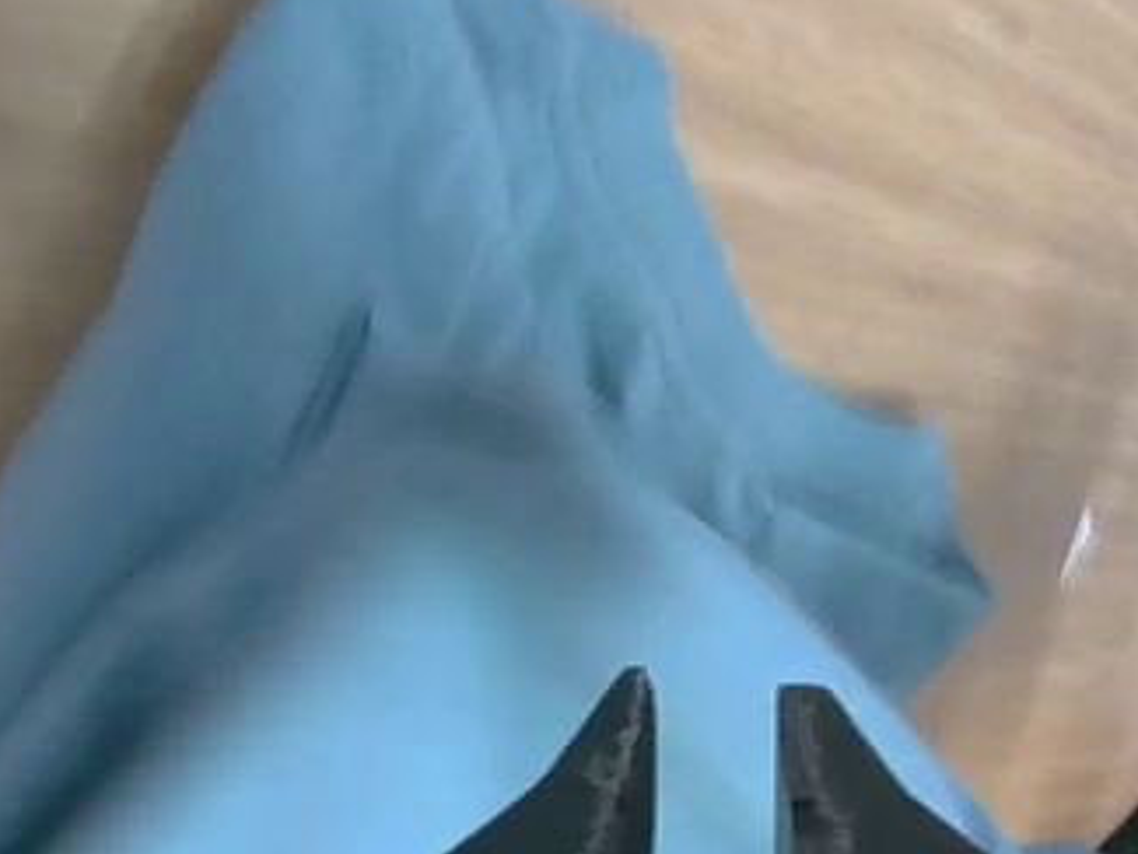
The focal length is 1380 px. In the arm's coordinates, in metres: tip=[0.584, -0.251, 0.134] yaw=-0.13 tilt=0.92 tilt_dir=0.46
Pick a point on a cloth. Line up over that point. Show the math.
Cloth: at (425, 418)
Where the gripper would land: (228, 459)
Offset right in the image ≈ 0.033 m
Offset up in the image ≈ -0.001 m
Image right, in the arm's axes = (cos(yaw), sin(yaw)) = (cos(-0.13), sin(-0.13)) = (0.992, -0.130)
Image up, in the arm's axes = (-sin(yaw), cos(yaw)) = (0.130, 0.992)
Move = offset right · image right + offset up · image up = 0.033 · (0.992, -0.130) + (-0.001) · (0.130, 0.992) = (0.033, -0.005) m
Target = tip + move = (0.584, -0.251) + (0.033, -0.005) = (0.617, -0.256) m
Length of the move = √(0.033² + (-0.005)²) = 0.033 m
Lined up before moving (within 0.02 m)? 0.033 ≥ 0.02, so no
